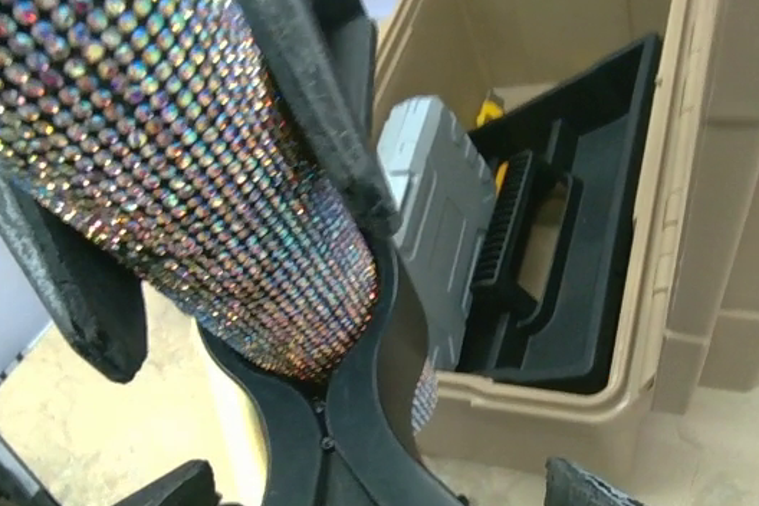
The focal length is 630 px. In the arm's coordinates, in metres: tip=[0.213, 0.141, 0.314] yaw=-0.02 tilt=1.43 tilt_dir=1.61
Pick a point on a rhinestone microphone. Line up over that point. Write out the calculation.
Rhinestone microphone: pixel (84, 69)
Going straight down, the gripper lands at: (373, 432)
Offset right in the picture ≈ 0.007 m, after correcting for the viewing angle (in raw pixels, the point is left of the landing spot)
Offset up in the picture ≈ 0.002 m
Picture right, in the arm's axes = (cos(yaw), sin(yaw)) = (cos(-0.02), sin(-0.02)) = (1.000, -0.020)
Picture up, in the arm's axes = (-sin(yaw), cos(yaw)) = (0.020, 1.000)
Move = offset right * picture right + offset up * picture up = 0.007 * (1.000, -0.020) + 0.002 * (0.020, 1.000) = (0.007, 0.002) m
Target = tip + move = (0.213, 0.141) + (0.007, 0.002) = (0.220, 0.143) m
Distance to move = sqrt(0.007^2 + 0.002^2) = 0.007 m
Already lined up (within 0.02 m)? 0.007 < 0.02, so yes
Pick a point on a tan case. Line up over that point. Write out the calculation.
Tan case: pixel (756, 213)
Going straight down, the gripper lands at: (373, 432)
Offset right in the picture ≈ 0.124 m
Offset up in the picture ≈ 0.113 m
Picture right, in the arm's axes = (cos(yaw), sin(yaw)) = (cos(-0.02), sin(-0.02)) = (1.000, -0.020)
Picture up, in the arm's axes = (-sin(yaw), cos(yaw)) = (0.020, 1.000)
Move = offset right * picture right + offset up * picture up = 0.124 * (1.000, -0.020) + 0.113 * (0.020, 1.000) = (0.126, 0.111) m
Target = tip + move = (0.213, 0.141) + (0.126, 0.111) = (0.339, 0.252) m
Distance to move = sqrt(0.126^2 + 0.111^2) = 0.168 m
Already lined up (within 0.02 m)? 0.168 >= 0.02, so no
